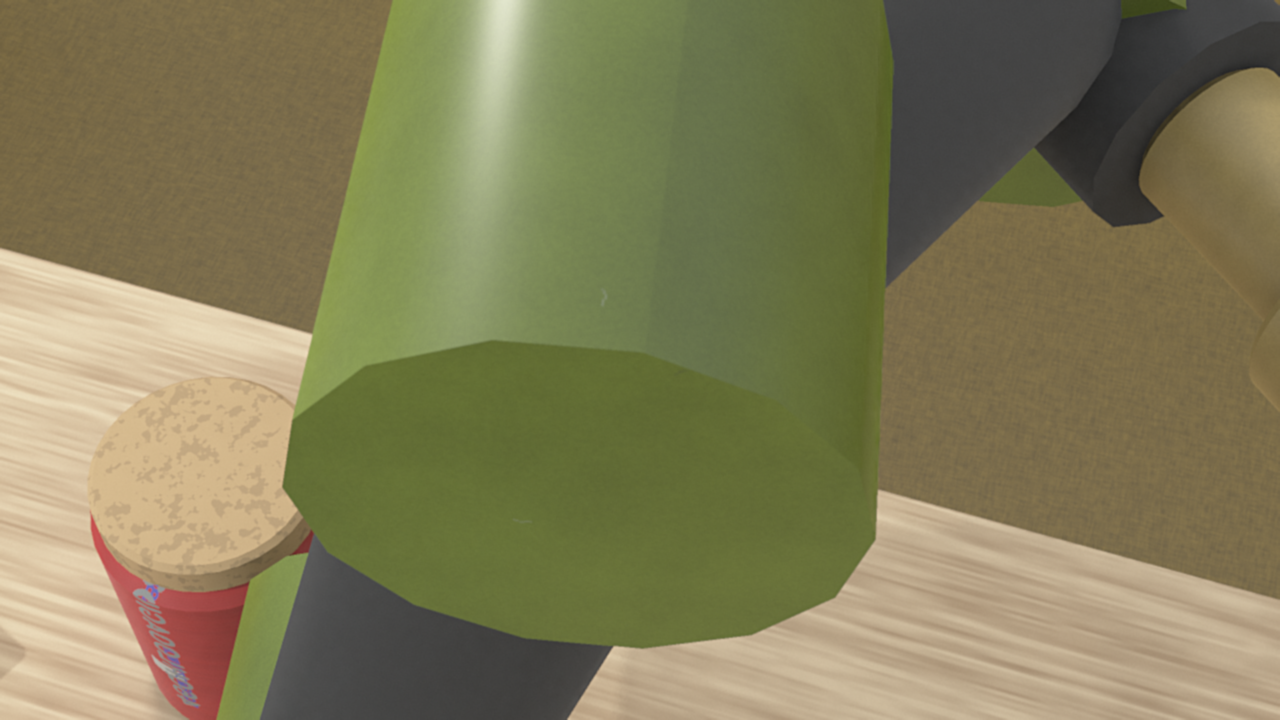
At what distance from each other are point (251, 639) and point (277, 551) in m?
0.06

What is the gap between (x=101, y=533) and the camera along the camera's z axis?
588mm

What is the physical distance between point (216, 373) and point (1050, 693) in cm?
33.8

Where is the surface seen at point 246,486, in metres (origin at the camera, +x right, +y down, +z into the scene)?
(-0.120, 0.039, 0.595)

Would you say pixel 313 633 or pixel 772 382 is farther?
pixel 313 633

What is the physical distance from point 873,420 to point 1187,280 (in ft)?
5.45

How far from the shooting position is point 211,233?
1905 millimetres

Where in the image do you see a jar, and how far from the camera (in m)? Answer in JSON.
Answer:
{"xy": [193, 523], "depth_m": 0.587}

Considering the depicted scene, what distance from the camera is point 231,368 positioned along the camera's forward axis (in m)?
0.76

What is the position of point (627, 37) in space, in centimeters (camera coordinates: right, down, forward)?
(-0.2, -4.9, 29.5)

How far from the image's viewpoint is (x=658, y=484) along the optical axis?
290mm

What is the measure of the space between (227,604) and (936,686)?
0.25 metres

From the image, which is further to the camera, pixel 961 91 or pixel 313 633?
pixel 313 633

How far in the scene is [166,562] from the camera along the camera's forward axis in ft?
1.90

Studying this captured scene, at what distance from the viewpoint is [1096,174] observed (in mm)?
497

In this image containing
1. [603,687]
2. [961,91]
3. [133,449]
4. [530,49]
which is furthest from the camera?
[603,687]

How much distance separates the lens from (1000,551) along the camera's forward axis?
28.32 inches

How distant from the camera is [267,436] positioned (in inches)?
23.82
